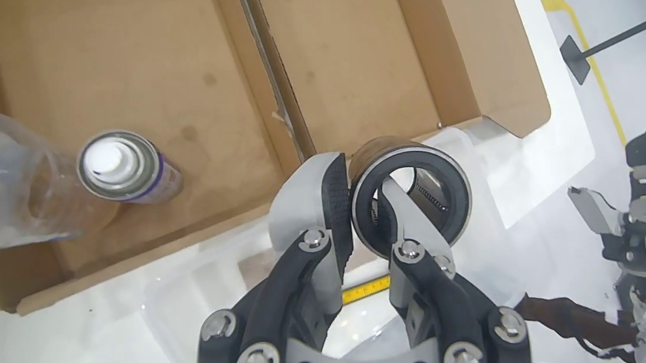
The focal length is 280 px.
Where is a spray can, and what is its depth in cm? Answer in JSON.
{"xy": [121, 165], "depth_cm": 15.2}
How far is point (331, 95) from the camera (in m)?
0.331
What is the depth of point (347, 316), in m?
0.311
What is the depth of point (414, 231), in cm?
10.4
